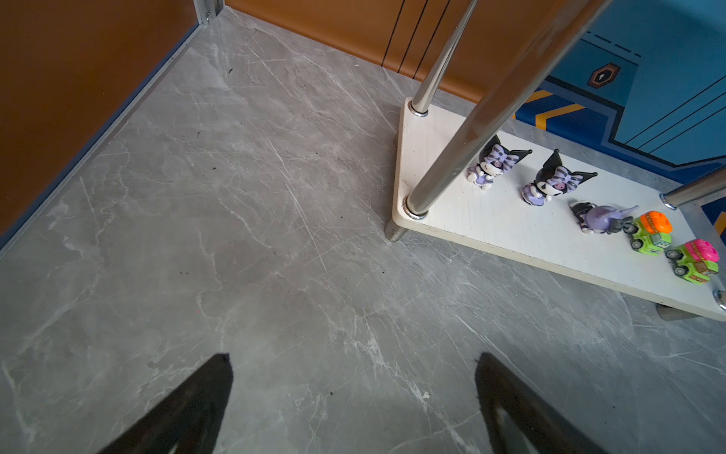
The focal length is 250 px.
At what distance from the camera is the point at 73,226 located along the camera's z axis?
9.55 inches

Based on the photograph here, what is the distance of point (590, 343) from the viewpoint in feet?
1.116

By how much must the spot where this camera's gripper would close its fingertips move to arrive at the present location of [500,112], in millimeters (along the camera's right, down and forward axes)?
(94, -117, 69)

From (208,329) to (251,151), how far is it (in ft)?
0.671

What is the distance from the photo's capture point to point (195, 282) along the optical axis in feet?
0.815

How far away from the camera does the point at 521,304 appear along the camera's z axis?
1.107 ft

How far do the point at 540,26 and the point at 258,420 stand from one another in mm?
323

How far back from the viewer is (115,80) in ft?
1.045

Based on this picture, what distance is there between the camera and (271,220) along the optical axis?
298 mm

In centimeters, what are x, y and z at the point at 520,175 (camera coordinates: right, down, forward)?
(23.0, -6.2, 35.3)

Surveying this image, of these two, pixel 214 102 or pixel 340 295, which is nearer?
pixel 340 295

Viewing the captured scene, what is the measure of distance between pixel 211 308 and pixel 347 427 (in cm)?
16.3

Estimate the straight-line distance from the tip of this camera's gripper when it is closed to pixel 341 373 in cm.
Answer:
17.5

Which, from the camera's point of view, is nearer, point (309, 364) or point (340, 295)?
point (309, 364)

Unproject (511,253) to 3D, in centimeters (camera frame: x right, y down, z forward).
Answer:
(17.9, 3.3, 29.1)

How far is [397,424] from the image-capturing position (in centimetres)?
24.0

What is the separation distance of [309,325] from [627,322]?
46.5 cm

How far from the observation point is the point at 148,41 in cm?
35.4

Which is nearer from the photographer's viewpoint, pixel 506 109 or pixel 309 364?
pixel 506 109

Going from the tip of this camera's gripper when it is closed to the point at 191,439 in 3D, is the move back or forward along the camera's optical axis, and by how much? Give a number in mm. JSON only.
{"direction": "back", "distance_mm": 19}

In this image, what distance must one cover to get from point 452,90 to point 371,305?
48.7 centimetres

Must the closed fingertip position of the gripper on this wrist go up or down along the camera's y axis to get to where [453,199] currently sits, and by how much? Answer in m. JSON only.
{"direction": "up", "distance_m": 0.076}

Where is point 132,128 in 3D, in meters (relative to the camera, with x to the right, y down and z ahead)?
(-0.266, -0.106, 0.304)

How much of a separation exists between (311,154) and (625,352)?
0.503m

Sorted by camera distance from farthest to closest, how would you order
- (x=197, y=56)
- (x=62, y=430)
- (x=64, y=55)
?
(x=197, y=56), (x=64, y=55), (x=62, y=430)

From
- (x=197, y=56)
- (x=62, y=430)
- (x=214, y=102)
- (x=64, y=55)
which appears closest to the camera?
(x=62, y=430)

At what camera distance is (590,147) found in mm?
623
